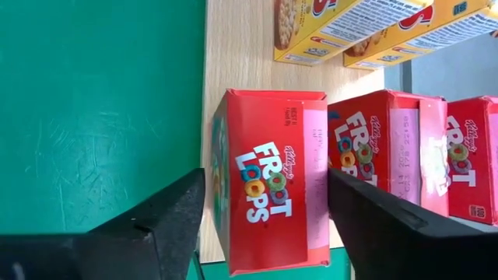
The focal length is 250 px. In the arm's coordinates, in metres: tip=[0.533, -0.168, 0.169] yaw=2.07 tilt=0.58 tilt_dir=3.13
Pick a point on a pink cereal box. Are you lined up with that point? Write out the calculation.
Pink cereal box: pixel (268, 180)
Where the gripper would land: (271, 180)
Error right in the picture ~ -0.010 m
Error up in the picture ~ 0.001 m
Picture right, in the arm's axes = (cos(yaw), sin(yaw)) = (cos(2.07), sin(2.07)) = (-0.479, 0.878)
Picture up, in the arm's axes = (-sin(yaw), cos(yaw)) = (-0.878, -0.479)
Move = error right * picture right + error up * picture up = -0.010 * (-0.479, 0.878) + 0.001 * (-0.878, -0.479) = (0.004, -0.009) m
Target = tip + move = (0.533, -0.168) + (0.004, -0.009) = (0.537, -0.177) m
Length of the move = sqrt(0.004**2 + (-0.009)**2) = 0.010 m
Lined up (within 0.02 m)? 0.010 < 0.02, so yes
